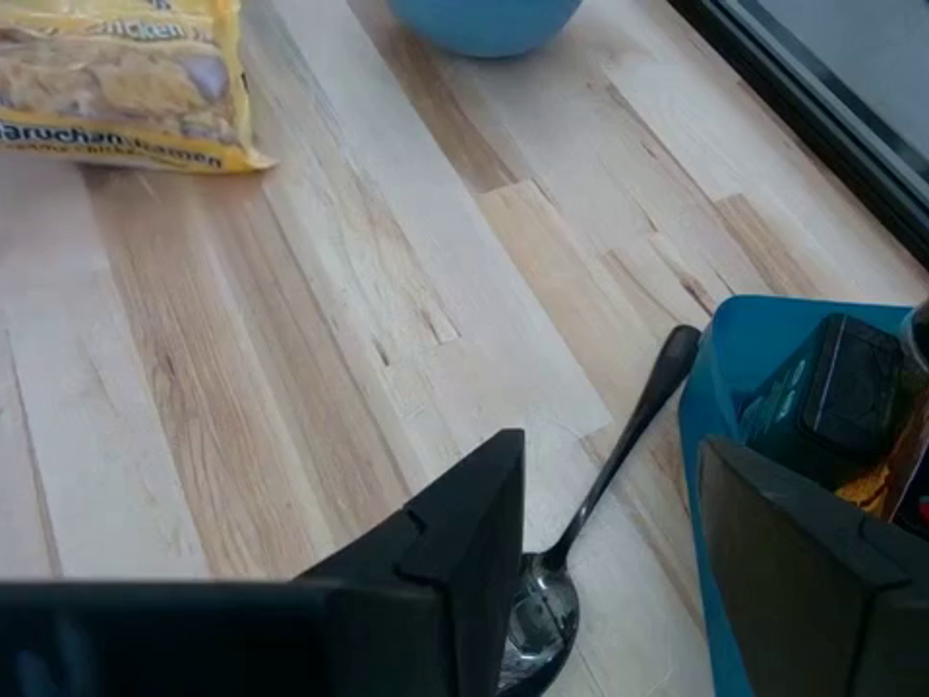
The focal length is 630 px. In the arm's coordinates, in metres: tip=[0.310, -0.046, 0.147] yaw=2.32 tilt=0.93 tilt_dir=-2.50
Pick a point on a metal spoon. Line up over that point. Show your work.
Metal spoon: pixel (602, 483)
Where the gripper would land: (526, 608)
Gap right in the image ~ 0.034 m
Gap up in the image ~ 0.056 m
Image right, in the arm's axes = (cos(yaw), sin(yaw)) = (cos(2.32), sin(2.32)) = (-0.681, 0.732)
Image up, in the arm's axes = (-sin(yaw), cos(yaw)) = (-0.732, -0.681)
Move = gap right * image right + gap up * image up = 0.034 * (-0.681, 0.732) + 0.056 * (-0.732, -0.681) = (-0.064, -0.013) m
Goal = tip + move = (0.310, -0.046) + (-0.064, -0.013) = (0.246, -0.059) m
Length of the move = sqrt((-0.064)**2 + (-0.013)**2) = 0.065 m
Lined up to begin with (within 0.02 m)? 0.065 >= 0.02, so no
